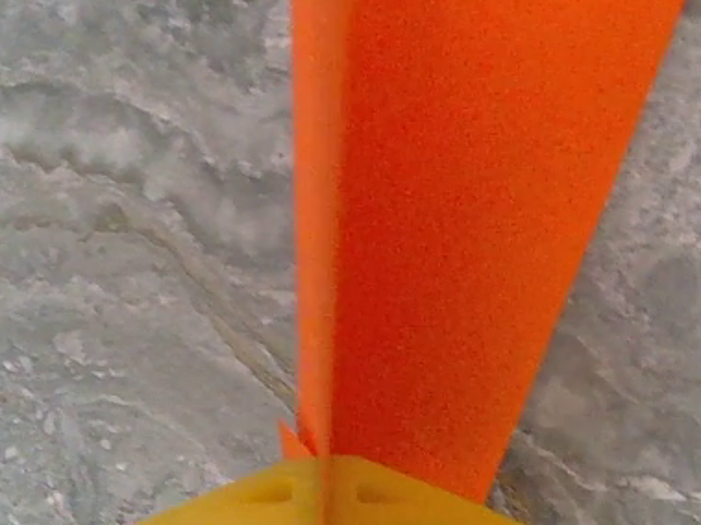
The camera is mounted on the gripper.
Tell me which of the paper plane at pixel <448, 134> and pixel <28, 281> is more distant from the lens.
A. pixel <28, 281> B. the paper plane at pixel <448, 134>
A.
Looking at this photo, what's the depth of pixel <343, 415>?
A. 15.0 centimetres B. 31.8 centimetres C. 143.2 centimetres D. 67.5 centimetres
A.
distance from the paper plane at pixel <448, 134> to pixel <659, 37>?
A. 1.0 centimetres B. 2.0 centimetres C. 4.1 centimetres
C.
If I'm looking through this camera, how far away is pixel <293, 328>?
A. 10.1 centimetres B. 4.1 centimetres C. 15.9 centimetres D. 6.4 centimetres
C.
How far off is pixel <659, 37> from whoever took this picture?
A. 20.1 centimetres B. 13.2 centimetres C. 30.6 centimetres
B.
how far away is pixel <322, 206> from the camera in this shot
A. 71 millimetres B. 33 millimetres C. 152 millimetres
C.
